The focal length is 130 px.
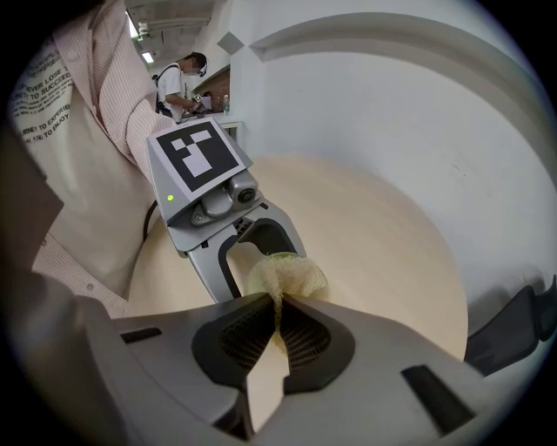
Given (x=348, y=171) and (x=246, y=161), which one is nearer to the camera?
(x=246, y=161)

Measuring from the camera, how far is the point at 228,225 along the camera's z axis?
12.4 centimetres

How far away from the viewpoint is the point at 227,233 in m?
0.12

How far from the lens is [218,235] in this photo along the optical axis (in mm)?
116

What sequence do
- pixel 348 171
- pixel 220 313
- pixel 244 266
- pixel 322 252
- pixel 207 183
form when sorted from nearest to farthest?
pixel 220 313 < pixel 207 183 < pixel 244 266 < pixel 322 252 < pixel 348 171

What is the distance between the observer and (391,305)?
7.57 inches

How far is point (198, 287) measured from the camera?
7.64 inches

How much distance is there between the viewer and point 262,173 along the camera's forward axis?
41.6 cm

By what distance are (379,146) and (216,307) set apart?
80.8 centimetres

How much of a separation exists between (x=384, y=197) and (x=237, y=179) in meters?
0.56

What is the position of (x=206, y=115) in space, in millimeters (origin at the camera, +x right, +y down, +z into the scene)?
(-800, -1216, 1112)

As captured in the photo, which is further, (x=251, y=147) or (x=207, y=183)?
(x=251, y=147)

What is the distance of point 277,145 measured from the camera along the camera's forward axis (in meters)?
0.99

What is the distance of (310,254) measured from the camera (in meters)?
0.25

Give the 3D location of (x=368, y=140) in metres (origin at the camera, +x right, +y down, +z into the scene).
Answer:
(0.455, -0.425, 0.525)

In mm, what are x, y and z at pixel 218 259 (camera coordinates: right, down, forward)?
(-54, 31, 111)

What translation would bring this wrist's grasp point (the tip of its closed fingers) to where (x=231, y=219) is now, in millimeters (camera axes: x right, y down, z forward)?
(-39, -58, 19)

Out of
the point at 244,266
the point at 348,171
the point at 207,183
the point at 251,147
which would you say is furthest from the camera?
the point at 251,147

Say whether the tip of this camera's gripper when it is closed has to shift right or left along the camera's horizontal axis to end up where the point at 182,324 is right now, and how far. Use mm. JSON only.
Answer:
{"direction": "left", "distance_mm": 42}

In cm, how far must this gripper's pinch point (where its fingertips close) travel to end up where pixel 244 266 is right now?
13.2

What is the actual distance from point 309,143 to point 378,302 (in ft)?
3.00

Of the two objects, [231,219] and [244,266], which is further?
[244,266]

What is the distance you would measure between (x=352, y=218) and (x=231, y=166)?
0.33 m

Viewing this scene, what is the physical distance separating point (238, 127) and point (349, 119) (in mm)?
955

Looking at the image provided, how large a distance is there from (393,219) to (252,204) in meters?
0.46

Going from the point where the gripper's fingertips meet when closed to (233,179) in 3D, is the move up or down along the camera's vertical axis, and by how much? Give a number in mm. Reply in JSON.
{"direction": "up", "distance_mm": 93}

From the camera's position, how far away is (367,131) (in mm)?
504
